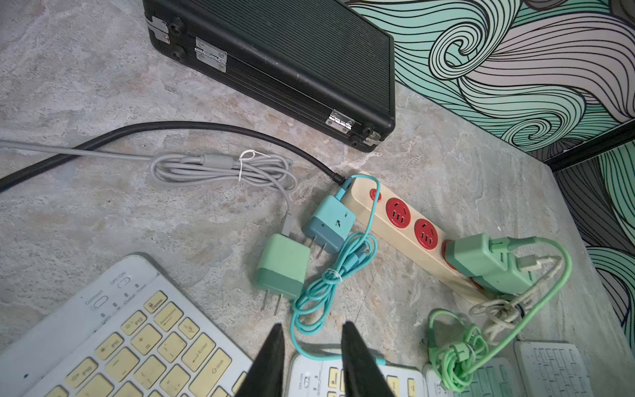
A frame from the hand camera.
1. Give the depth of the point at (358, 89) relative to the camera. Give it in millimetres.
About 282 mm
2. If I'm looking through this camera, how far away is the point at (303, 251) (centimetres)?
About 21.0 cm
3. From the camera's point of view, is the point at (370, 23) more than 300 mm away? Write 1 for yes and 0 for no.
1
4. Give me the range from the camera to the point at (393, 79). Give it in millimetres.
About 330 mm
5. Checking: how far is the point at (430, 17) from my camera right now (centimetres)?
About 41.1 cm
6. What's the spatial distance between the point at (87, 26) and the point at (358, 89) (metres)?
About 0.306 m
